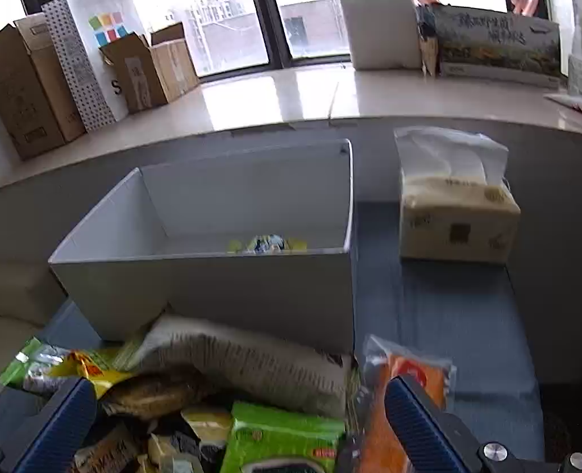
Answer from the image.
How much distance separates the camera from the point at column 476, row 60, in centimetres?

Depth: 58.4 cm.

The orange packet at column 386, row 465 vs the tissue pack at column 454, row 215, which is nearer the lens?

I'd say the orange packet.

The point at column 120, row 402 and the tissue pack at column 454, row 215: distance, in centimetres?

Around 35.3 cm.

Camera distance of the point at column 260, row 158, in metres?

It's about 0.414 m away.

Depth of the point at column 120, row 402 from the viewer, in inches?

Around 8.5 in.

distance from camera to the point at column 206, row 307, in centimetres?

Estimated at 27.7 cm.

